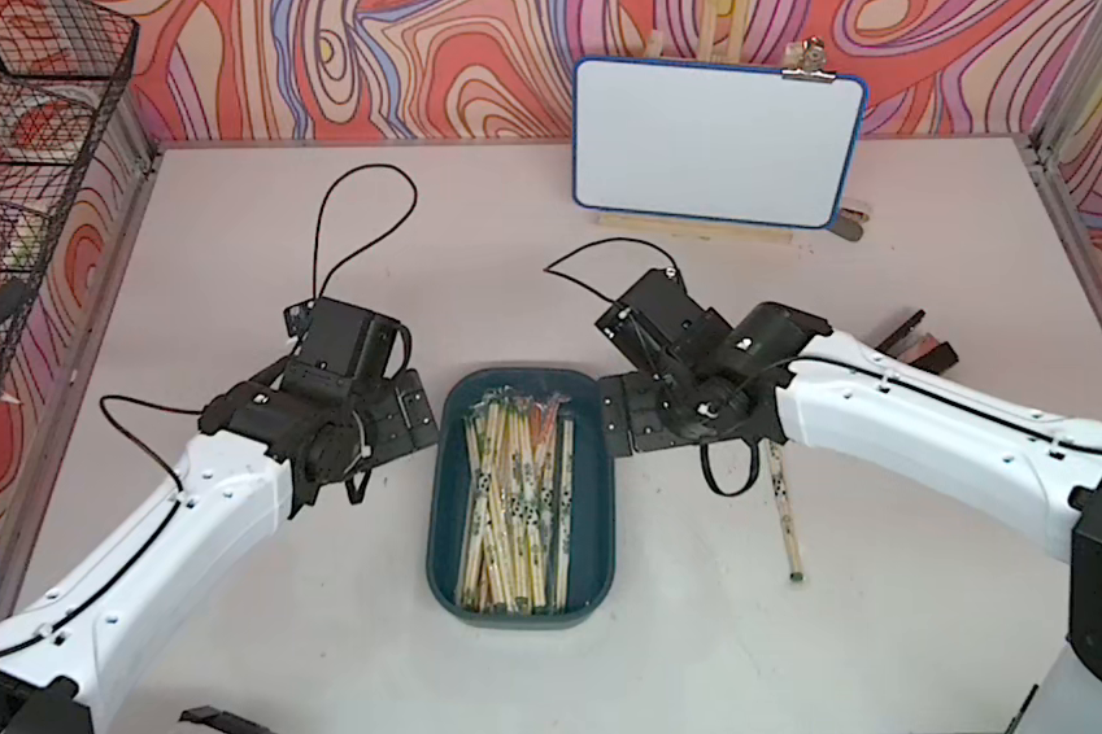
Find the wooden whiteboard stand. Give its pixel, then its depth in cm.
(722, 18), 93.6 cm
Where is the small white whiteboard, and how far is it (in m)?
(734, 142), 0.999 m
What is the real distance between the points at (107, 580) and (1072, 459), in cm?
48.9
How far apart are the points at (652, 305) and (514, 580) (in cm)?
32.3
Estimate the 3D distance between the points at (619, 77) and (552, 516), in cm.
44.0
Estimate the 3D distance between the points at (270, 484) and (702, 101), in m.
0.59
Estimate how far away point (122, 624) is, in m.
0.46
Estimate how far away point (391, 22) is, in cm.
112.9
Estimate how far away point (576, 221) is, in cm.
111.4
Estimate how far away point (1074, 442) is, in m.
0.48
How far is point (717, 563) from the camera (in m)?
0.89
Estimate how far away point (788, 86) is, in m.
0.96
